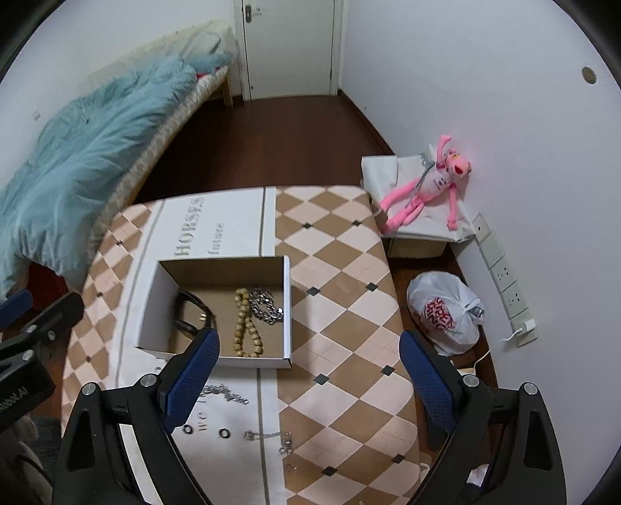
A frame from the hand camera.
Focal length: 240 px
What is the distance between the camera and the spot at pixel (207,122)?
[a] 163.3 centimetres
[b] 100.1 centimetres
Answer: a
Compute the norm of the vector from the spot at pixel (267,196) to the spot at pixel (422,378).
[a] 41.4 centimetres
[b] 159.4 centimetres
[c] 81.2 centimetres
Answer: a
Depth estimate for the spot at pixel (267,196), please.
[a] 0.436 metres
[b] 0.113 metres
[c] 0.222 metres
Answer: a
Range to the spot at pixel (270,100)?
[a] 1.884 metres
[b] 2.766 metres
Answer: a
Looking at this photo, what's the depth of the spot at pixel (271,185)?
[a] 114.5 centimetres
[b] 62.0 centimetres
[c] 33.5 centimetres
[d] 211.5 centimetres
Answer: a
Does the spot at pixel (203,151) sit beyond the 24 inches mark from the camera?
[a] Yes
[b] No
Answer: a
